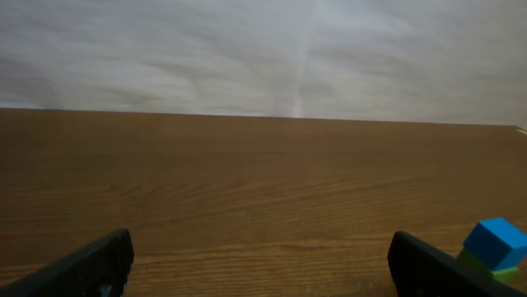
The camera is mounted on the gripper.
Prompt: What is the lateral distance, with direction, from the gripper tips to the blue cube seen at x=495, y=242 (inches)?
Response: 7.4in to the right.

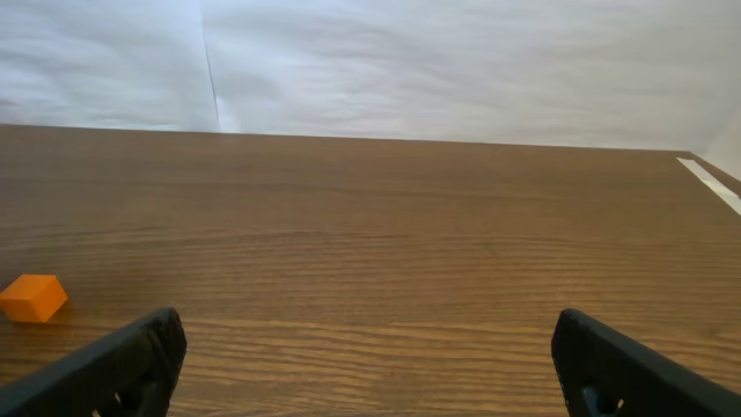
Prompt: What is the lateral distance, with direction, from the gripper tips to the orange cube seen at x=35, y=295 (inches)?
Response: 10.3in to the left.

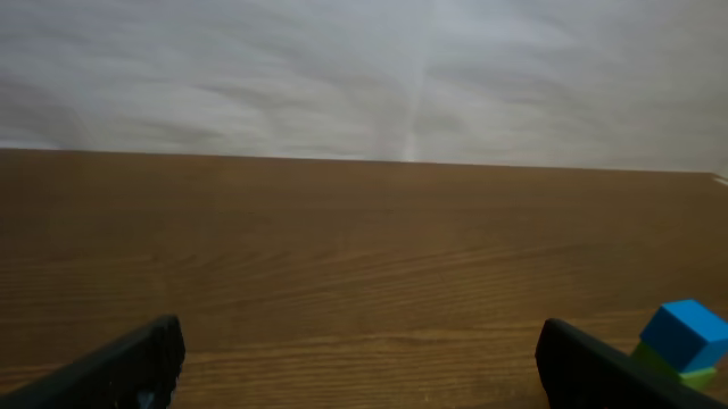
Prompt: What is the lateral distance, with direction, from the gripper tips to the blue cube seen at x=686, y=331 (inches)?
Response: 7.4in to the right.

